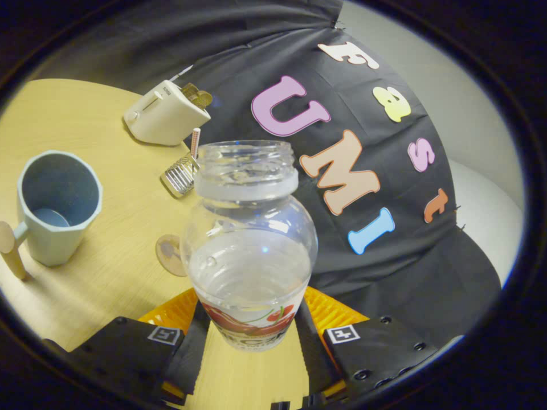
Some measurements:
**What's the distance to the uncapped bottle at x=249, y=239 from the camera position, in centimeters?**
7.4 centimeters

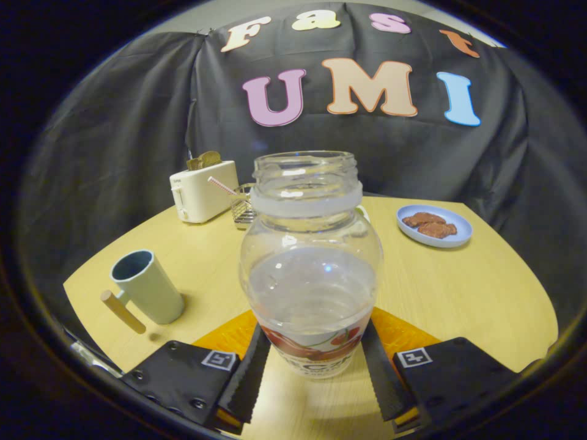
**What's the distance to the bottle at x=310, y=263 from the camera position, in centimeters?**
7.3 centimeters

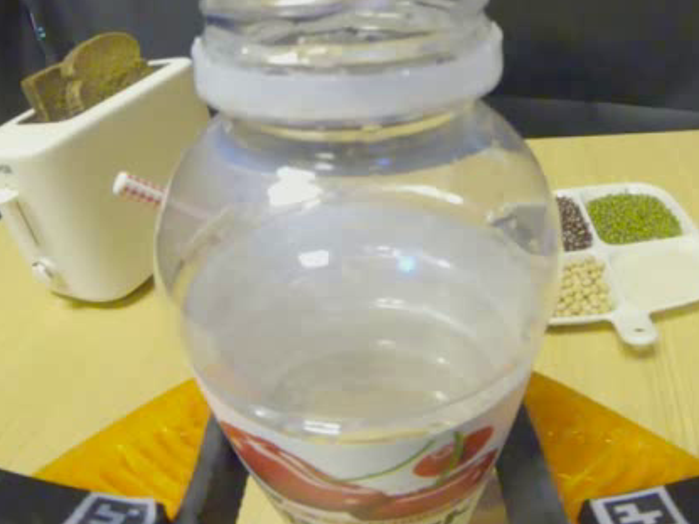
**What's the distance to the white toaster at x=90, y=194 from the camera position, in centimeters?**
37.9 centimeters

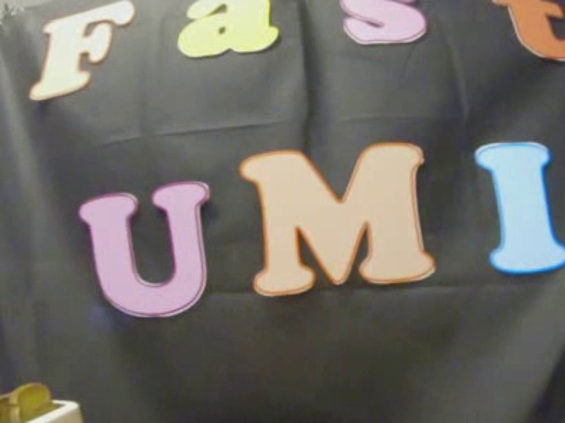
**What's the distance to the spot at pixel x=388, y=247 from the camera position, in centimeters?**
86.6 centimeters

